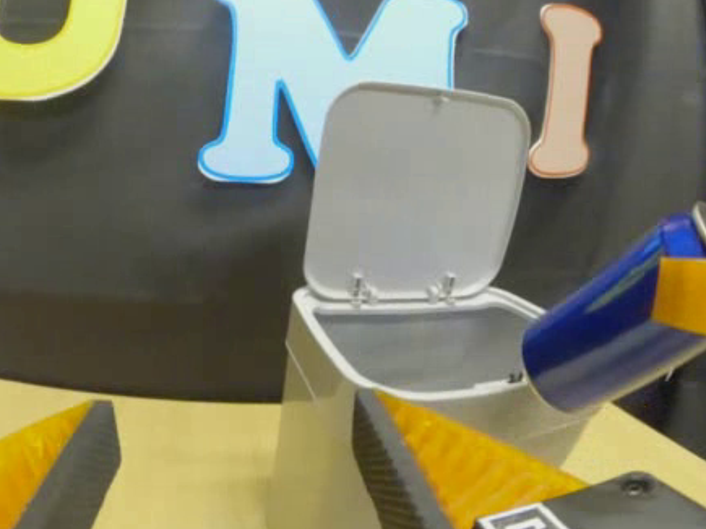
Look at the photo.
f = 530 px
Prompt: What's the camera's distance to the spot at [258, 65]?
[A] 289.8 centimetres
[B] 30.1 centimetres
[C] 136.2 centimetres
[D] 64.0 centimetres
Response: [D]

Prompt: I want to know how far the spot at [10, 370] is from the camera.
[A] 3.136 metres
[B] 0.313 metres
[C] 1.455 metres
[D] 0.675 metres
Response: [D]

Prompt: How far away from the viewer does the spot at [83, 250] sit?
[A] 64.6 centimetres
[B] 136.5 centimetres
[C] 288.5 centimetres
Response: [A]

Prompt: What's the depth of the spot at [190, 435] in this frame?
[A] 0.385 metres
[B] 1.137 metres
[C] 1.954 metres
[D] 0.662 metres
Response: [D]

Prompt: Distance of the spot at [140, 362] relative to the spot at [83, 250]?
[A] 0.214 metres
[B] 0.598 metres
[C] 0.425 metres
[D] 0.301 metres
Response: [A]

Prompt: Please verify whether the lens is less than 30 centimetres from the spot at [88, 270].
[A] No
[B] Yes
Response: [A]

